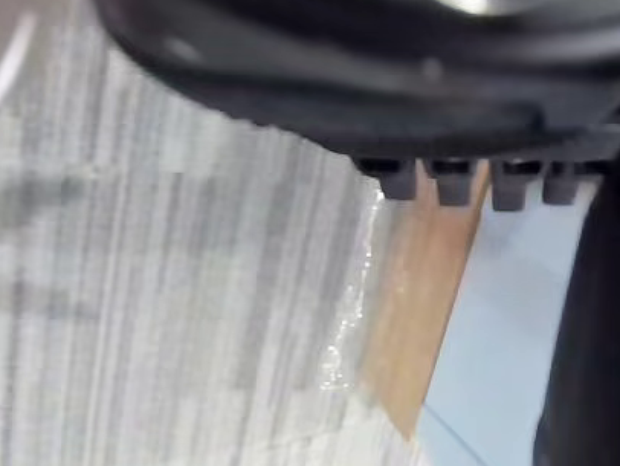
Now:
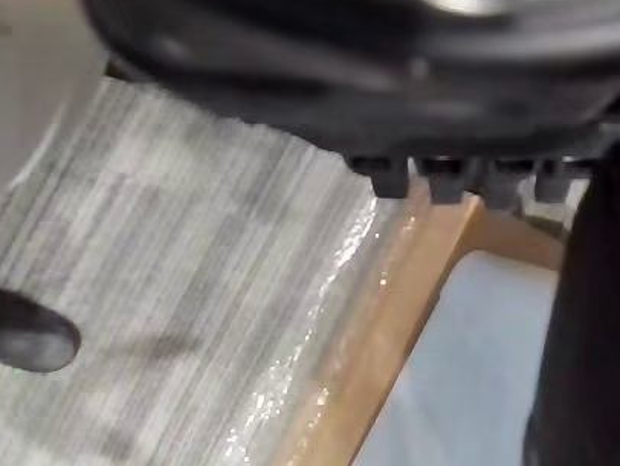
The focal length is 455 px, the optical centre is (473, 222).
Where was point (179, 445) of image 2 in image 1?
[291, 364]
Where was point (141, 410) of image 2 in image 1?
[255, 347]
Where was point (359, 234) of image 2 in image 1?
hidden
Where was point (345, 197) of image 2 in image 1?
hidden
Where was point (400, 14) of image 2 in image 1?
on the gripper
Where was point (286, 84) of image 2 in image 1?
on the gripper
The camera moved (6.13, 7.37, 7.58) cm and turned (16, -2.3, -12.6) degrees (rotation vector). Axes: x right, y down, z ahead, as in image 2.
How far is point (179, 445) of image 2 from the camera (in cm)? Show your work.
In image 1: (291, 364)
Lens distortion: small
With the camera's turn undone = (291, 364) rotated by (-16, 2.3, 12.6) degrees = (247, 467)
Shift in x = 247 - 179 = 68 px
Pixels from centre = 247 - 473 = -226 px
Depth = (focal length · move right - pixels from centre · move ahead) / shift = (455 · 6.13 - (-226) · 7.58) / 68 = (2789.15 - (-1713.08)) / 68 = 4502.23 / 68 = 66.2 cm
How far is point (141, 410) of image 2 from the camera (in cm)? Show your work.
In image 1: (255, 347)
Lens distortion: small
With the camera's turn undone = (255, 347) rotated by (-16, 2.3, 12.6) degrees = (216, 437)
Shift in x = 216 - 141 = 75 px
Pixels from centre = 216 - 473 = -257 px
Depth = (focal length · move right - pixels from centre · move ahead) / shift = (455 · 6.13 - (-257) · 7.58) / 75 = (2789.15 - (-1948.06)) / 75 = 4737.21 / 75 = 63.2 cm
